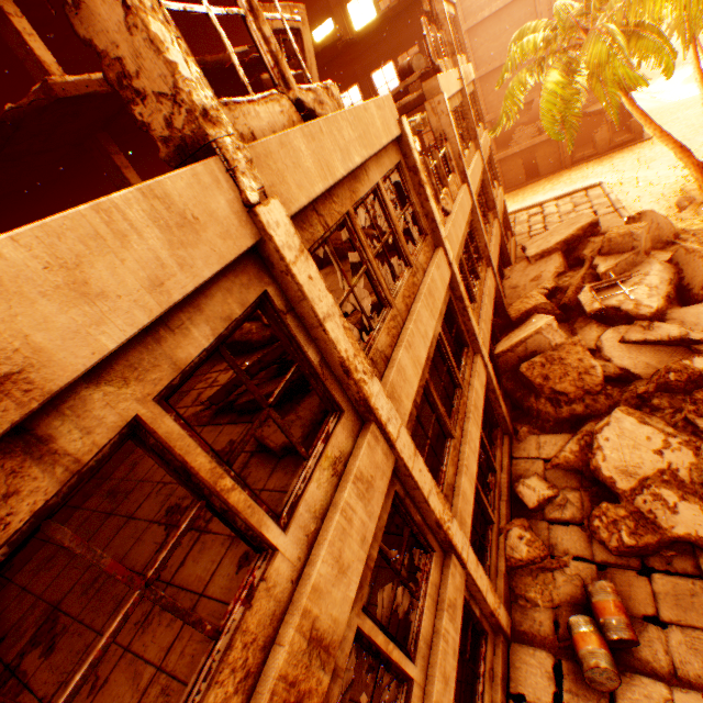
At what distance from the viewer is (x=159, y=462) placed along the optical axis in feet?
7.29

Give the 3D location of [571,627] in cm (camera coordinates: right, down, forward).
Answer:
(404, 506, 644)

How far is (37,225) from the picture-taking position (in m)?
1.72

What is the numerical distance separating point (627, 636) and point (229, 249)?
28.4ft

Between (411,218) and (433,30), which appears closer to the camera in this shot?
(411,218)

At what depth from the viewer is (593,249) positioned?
520 inches

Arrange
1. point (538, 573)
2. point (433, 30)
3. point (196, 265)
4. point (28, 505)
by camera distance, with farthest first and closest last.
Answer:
point (433, 30), point (538, 573), point (196, 265), point (28, 505)

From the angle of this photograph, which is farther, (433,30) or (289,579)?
(433,30)

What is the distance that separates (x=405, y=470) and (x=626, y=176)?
2737 centimetres

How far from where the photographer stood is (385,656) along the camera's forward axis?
386 centimetres

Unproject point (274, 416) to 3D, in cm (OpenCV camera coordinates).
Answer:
(-68, 57, 308)

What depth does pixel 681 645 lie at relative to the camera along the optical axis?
239 inches

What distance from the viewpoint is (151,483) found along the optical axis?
17.7 feet

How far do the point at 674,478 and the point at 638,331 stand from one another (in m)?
4.26

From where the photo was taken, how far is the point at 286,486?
4.00m

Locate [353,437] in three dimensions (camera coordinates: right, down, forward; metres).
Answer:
(0.02, 0.96, 3.91)

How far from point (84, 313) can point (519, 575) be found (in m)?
9.43

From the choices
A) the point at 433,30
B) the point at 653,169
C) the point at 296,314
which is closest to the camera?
the point at 296,314

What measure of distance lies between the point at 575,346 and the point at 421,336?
6622 mm

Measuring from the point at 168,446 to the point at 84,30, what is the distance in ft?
9.63

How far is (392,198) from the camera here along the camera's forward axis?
13266 millimetres

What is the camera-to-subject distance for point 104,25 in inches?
94.0
